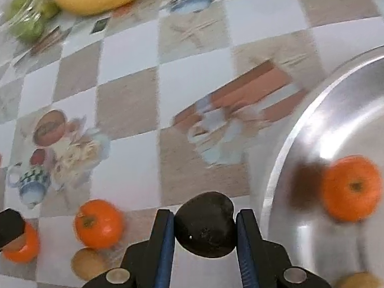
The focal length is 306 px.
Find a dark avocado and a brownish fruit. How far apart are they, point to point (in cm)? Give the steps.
Dark avocado: pixel (205, 231), depth ≈ 11.3 cm
Brownish fruit: pixel (360, 283), depth ≈ 13.3 cm
Offset across the image ≈ 9.3 cm
Depth offset = 13.3 - 11.3 = 2.0 cm
Distance = √(offset across the image² + depth offset²) = √(9.3² + 2.0²) = 9.5 cm
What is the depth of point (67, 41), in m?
0.331
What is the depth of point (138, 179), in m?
0.227
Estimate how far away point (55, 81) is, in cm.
31.0
